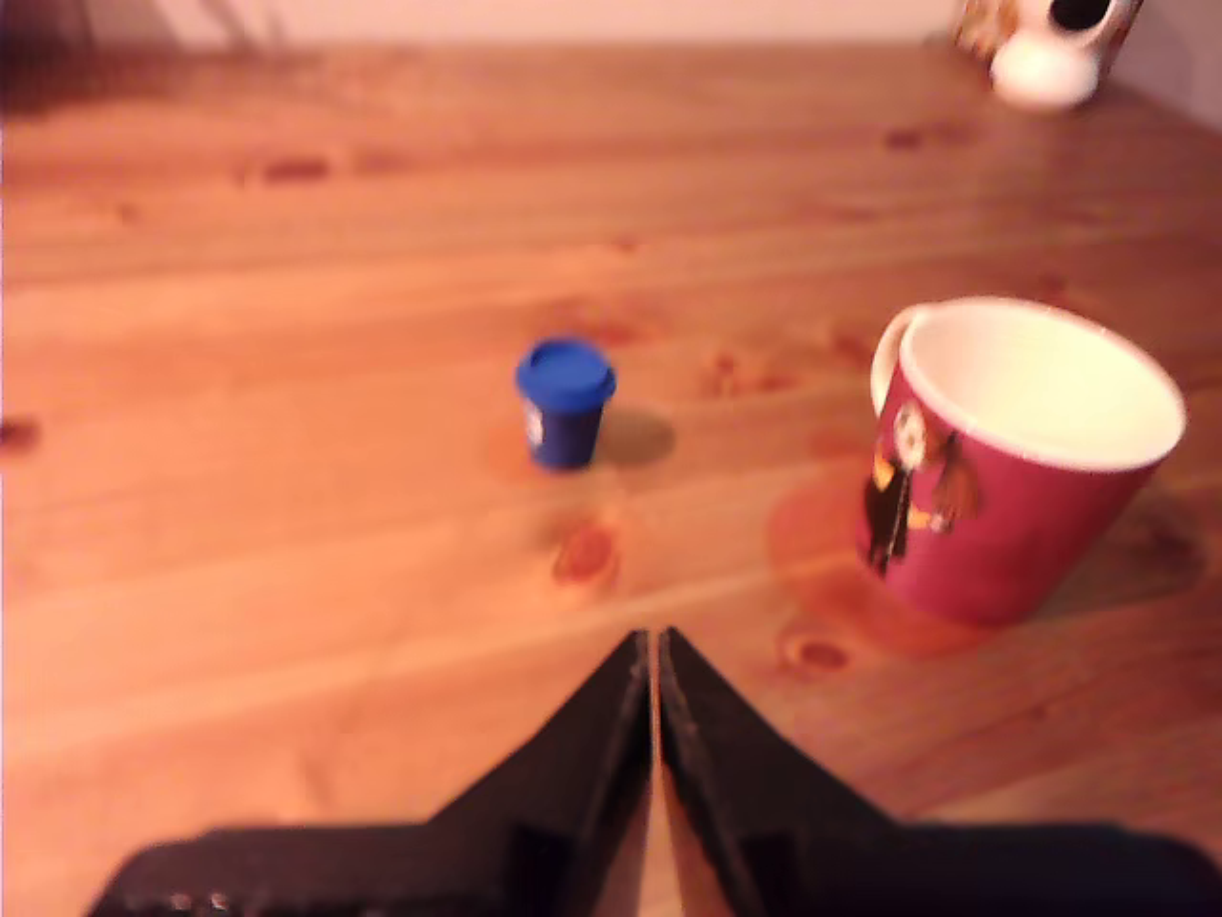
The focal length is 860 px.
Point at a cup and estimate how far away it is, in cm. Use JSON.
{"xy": [1024, 467], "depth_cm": 23.9}
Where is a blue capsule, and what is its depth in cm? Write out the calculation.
Location: (566, 402)
Opposite edges: (566, 339), (566, 470)
Size in pixels = 470 - 339 = 131 px
Real size ≈ 5.0 cm
Depth = focal length · real size / size in pixels = 860 · 5.0 / 131 = 32.8 cm
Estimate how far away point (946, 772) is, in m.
0.25
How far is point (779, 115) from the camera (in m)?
0.63
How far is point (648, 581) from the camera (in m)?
0.29
